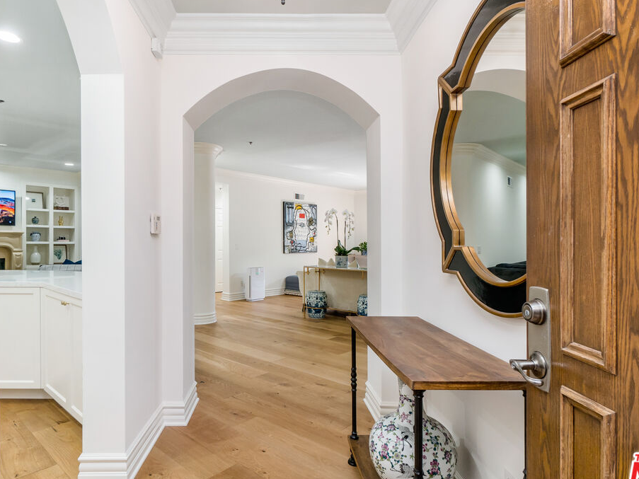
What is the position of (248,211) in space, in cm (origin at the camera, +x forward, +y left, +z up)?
(753, 145, 58)

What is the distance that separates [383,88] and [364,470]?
6.98ft

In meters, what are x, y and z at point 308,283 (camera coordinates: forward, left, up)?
(6.19, 0.20, -0.73)

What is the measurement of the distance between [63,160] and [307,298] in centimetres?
481

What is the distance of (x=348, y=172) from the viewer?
289 inches

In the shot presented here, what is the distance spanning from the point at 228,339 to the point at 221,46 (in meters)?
3.09

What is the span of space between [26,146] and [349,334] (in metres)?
5.38

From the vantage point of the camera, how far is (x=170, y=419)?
7.36 feet

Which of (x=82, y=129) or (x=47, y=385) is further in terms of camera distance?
(x=47, y=385)

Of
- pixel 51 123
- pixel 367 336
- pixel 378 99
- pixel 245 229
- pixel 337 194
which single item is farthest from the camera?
pixel 337 194

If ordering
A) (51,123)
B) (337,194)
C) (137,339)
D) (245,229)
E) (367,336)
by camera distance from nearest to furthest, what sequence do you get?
(367,336) < (137,339) < (51,123) < (245,229) < (337,194)

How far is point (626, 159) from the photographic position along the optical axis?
1.93ft

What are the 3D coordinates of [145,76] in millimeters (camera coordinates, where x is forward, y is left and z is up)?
(1979, 947, 884)

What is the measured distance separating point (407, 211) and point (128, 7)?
1.80m

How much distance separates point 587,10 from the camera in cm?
66

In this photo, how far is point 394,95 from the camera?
2.36 metres

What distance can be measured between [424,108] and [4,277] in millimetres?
3253

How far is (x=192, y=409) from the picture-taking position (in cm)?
242

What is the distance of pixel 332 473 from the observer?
5.97ft

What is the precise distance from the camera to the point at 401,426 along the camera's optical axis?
1.55 meters

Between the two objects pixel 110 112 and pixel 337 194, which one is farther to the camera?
pixel 337 194

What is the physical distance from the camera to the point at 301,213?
872cm
